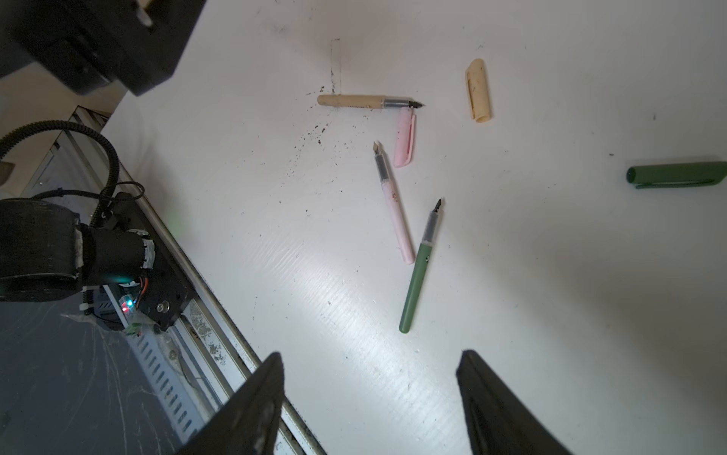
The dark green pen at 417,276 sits 23.8 centimetres from the camera.
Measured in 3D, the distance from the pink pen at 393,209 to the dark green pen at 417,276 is 6.5 centimetres.
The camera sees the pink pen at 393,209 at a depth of 25.4 centimetres.
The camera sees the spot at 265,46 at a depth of 34.2 centimetres.
